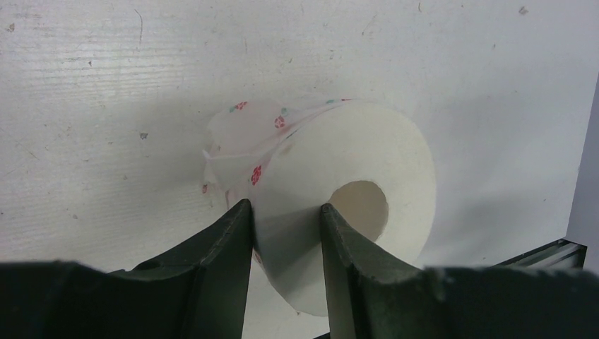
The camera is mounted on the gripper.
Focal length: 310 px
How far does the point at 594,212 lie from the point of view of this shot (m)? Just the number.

0.470

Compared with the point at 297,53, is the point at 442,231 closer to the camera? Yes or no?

No.

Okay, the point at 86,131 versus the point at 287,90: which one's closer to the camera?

point at 86,131

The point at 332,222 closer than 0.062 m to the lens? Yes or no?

No.

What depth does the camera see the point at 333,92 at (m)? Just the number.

0.257

